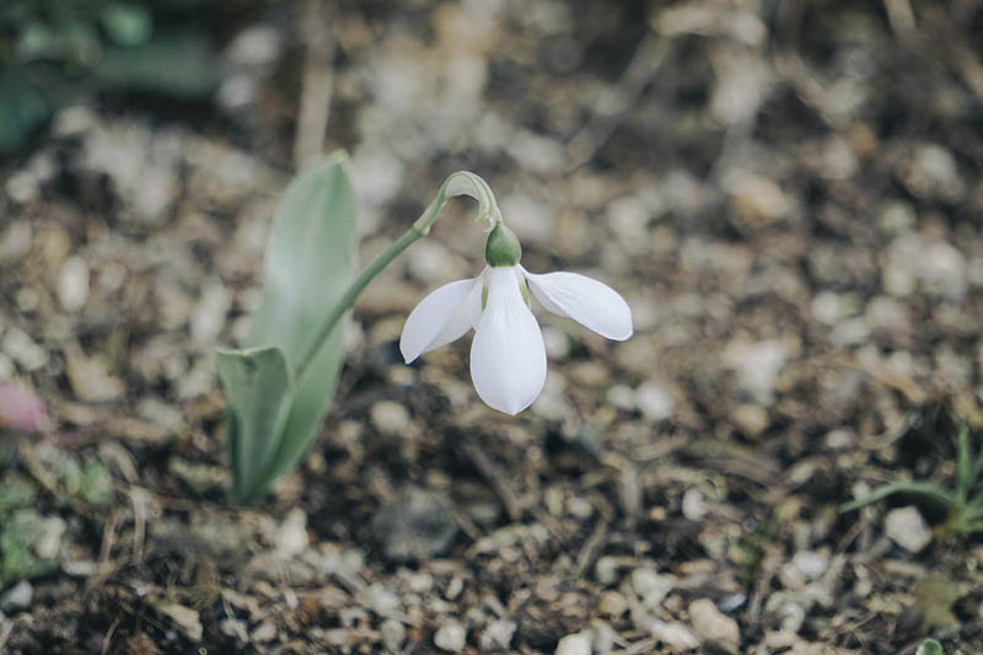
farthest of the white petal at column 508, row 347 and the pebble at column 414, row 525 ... the pebble
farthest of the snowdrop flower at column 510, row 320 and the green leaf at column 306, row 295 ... the green leaf
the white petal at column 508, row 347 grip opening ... 1 centimeter
